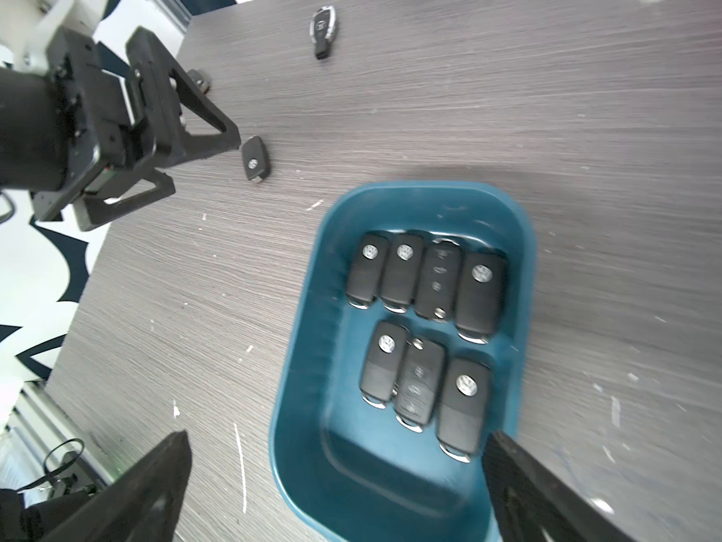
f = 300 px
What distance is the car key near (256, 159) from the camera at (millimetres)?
411 millimeters.
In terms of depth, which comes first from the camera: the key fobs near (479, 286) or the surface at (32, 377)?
The key fobs near (479, 286).
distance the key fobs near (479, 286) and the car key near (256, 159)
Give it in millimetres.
328 millimeters.
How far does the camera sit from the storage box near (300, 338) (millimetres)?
256 millimeters.
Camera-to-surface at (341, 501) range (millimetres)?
232 millimeters.
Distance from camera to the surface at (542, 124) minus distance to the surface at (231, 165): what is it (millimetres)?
-168 millimeters.
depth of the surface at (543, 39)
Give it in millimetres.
303 millimeters.
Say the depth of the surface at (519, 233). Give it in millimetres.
214 millimeters.
